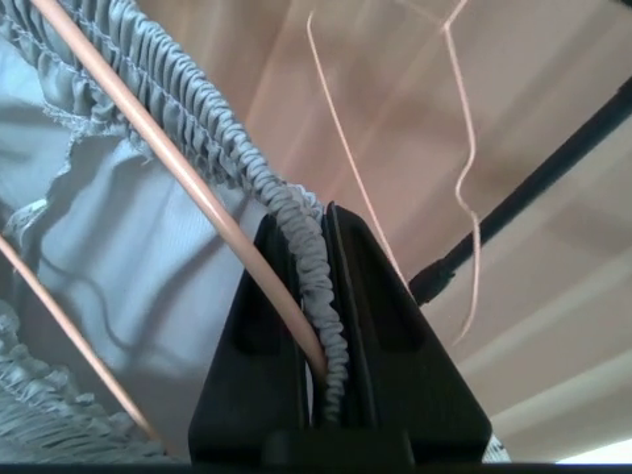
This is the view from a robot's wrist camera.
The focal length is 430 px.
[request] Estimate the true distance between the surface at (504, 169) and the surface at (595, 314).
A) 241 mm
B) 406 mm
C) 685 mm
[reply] B) 406 mm
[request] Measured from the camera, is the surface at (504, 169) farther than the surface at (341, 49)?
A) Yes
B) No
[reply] A) Yes
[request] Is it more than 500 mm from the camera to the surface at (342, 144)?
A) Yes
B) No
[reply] A) Yes
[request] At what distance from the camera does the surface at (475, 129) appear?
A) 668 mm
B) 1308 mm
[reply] A) 668 mm
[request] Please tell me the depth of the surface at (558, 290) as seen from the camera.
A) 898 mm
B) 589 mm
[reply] A) 898 mm
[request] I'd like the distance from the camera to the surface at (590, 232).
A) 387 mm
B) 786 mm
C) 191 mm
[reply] B) 786 mm
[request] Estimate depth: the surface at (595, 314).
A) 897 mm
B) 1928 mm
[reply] A) 897 mm
